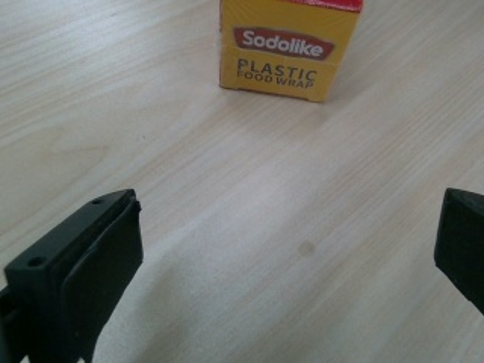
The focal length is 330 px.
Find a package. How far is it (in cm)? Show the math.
Position in the image: (285, 35)
Endpoints: (221, 50), (344, 50)
Span in pixels = 344 - 221 = 123 px
Actual span ≈ 5.1 cm
Distance from the camera = focal length · actual span / span in pixels = 330 · 5.1 / 123 = 13.7 cm
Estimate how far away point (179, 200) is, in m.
0.14
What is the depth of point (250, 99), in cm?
16.2
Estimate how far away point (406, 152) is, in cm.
15.7
